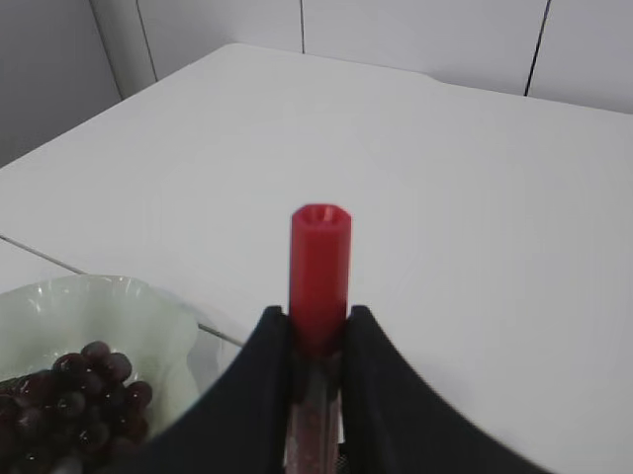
1. Please report the distance between the lens and the red colored glue tube seen at <318, 261>. Measure in cm. Format: JSON
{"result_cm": 9.7}
2. How far from the camera would you say the spot at <241, 359> is in cm? Format: JSON
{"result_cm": 9.0}
3. Find the difference in distance from the camera, the spot at <583, 72> versus the spot at <213, 405>. Measure in cm. Format: JSON
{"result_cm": 62.2}
4. Say the depth of the spot at <1, 383>. Measure in cm. Format: JSON
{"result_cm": 30.6}
